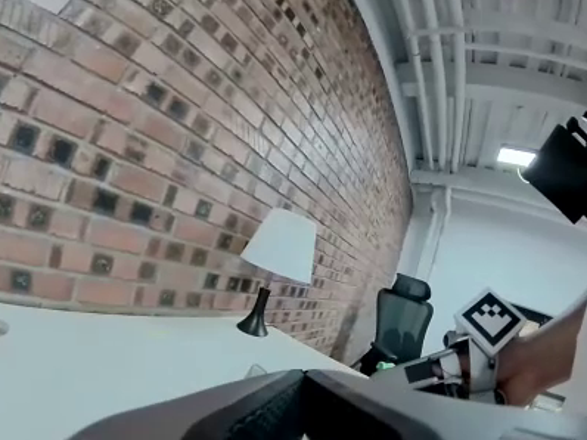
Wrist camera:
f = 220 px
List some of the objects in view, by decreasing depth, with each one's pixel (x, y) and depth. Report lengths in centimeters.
black office chair: [404, 312]; 152.2 cm
white table lamp: [283, 244]; 57.2 cm

